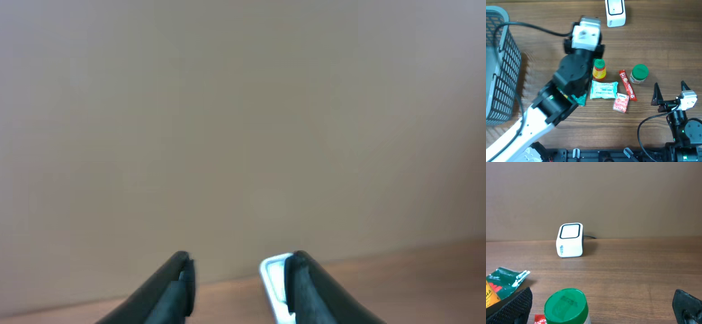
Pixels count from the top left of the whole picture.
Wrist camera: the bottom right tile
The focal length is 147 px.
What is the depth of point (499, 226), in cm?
66.7
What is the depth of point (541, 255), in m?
0.543
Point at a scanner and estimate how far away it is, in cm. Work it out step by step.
Pixel: (570, 241)
Edge pixels: (556, 240), (583, 240)
Span in pixels = 583 − 556 = 27 px
True span ≈ 9.4 cm
Distance = focal length × true span / span in pixels = 147 × 9.4 / 27 = 51.2 cm
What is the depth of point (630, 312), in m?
0.295
